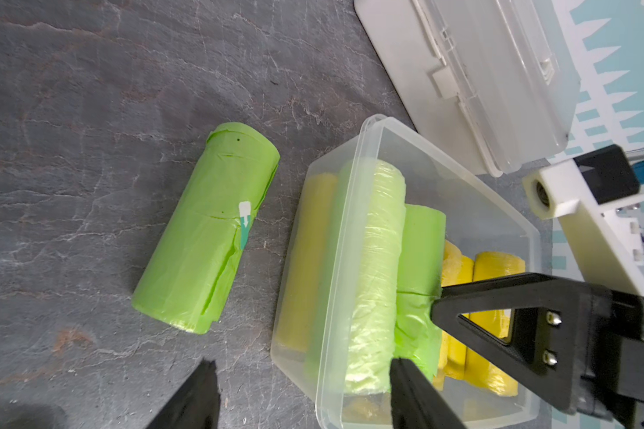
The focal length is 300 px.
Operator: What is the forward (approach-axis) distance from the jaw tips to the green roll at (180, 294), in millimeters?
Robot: The green roll at (180, 294): 65 mm.
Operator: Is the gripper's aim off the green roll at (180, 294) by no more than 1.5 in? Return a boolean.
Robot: false
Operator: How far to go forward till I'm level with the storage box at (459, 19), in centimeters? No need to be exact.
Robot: I'd say 26 cm.
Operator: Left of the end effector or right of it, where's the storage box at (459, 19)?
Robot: Right, I think.
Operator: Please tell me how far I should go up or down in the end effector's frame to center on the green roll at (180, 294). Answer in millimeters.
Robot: For the arm to point straight at the green roll at (180, 294), its up/down shift in the gripper's frame is 24 mm down.
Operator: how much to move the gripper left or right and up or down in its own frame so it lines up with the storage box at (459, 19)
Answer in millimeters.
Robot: It's 150 mm right and 116 mm up in the gripper's frame.
